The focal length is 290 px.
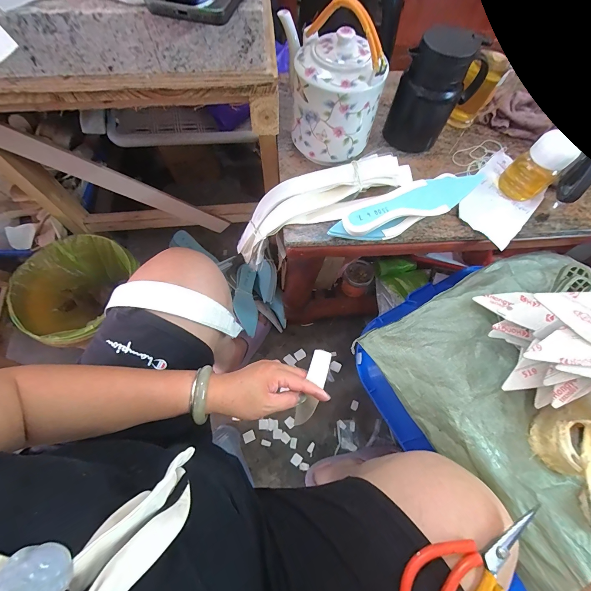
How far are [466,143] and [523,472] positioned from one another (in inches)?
24.52

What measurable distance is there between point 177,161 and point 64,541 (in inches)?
46.19

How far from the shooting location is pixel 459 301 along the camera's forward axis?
0.553 metres

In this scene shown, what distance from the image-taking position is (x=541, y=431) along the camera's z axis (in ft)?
1.467

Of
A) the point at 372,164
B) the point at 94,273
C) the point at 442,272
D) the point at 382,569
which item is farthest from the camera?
the point at 442,272

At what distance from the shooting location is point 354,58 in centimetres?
43.6

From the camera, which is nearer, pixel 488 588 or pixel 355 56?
pixel 488 588

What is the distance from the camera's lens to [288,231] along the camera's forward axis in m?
0.510

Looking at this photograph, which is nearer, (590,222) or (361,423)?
(590,222)

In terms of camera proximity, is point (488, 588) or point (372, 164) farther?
point (372, 164)

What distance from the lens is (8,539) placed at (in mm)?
155

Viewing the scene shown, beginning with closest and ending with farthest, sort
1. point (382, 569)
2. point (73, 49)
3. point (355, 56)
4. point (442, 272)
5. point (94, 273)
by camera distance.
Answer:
point (73, 49), point (382, 569), point (355, 56), point (94, 273), point (442, 272)

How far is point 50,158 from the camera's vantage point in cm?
57.8

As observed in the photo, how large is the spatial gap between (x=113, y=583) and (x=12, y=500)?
0.250 feet

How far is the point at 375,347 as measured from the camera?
21.39 inches

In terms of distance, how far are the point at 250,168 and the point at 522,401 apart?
125.1cm

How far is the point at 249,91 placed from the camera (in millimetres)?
343

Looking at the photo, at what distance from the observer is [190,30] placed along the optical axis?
0.277 meters

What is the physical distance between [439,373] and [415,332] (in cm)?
7.8

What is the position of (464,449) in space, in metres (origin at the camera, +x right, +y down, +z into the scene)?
(0.267, 0.244, 0.461)

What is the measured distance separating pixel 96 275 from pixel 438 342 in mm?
847

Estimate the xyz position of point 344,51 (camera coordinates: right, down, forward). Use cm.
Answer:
(7.4, -37.7, 44.0)

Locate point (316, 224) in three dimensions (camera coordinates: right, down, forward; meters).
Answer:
(0.038, -0.130, 0.520)
